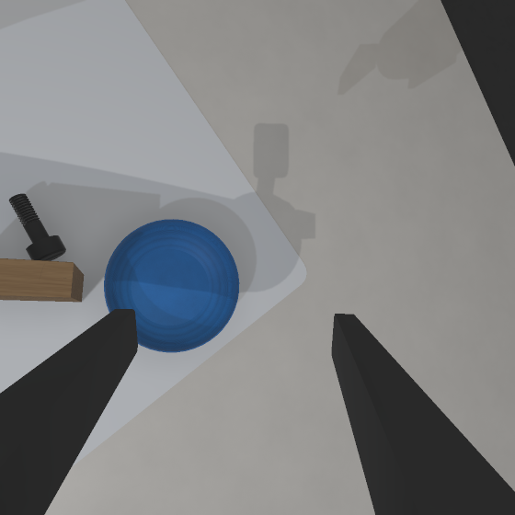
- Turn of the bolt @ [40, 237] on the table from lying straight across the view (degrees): 60
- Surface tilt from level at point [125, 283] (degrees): 31
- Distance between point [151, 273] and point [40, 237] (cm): 10.7
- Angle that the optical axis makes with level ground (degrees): 70
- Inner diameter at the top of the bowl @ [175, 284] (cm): 12.7
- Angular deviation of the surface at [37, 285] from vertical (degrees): 90
